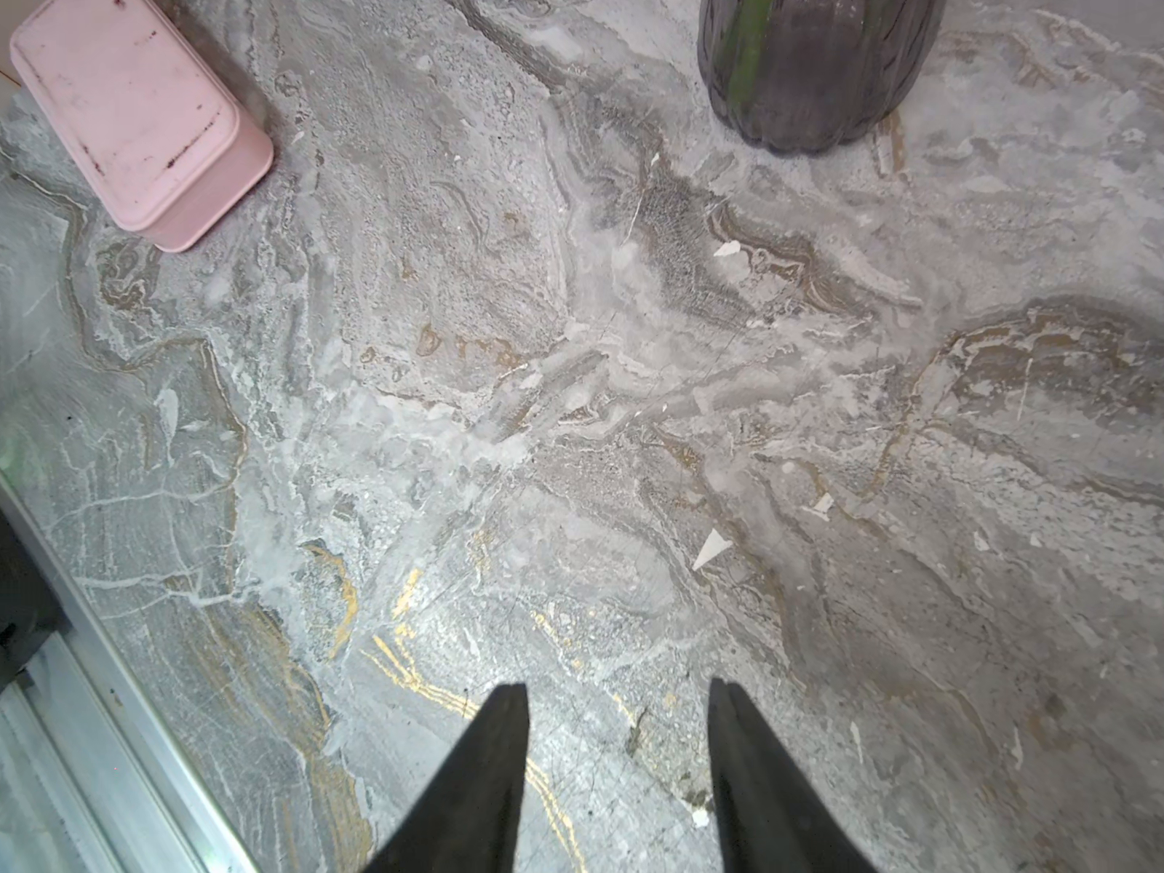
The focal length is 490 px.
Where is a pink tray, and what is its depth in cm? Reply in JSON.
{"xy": [166, 147], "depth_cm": 27.2}
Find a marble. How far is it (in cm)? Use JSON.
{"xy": [380, 444], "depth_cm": 24.6}
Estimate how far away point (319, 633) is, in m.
0.230
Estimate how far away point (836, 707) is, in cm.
19.3
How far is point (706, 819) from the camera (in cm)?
19.1
